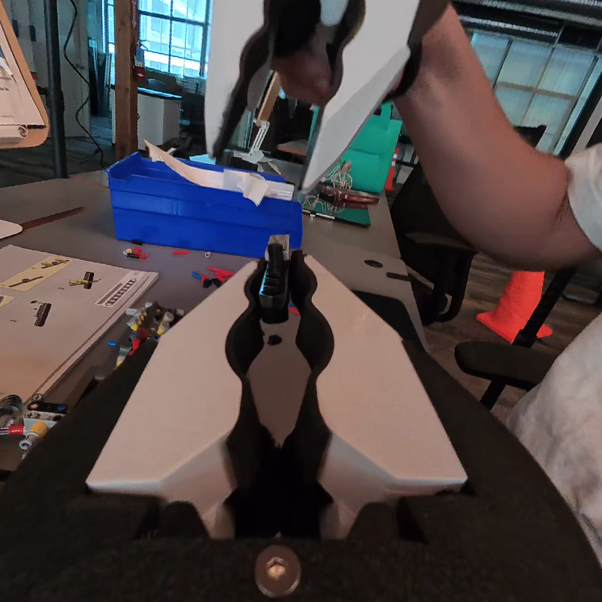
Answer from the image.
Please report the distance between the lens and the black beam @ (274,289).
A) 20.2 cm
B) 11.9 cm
B
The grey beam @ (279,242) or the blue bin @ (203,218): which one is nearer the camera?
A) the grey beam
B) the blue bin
A
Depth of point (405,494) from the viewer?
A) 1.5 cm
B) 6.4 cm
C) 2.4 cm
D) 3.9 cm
B
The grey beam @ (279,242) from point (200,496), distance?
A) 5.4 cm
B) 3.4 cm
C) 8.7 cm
C
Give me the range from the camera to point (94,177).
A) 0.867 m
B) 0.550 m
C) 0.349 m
A
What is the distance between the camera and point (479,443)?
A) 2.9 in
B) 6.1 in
A
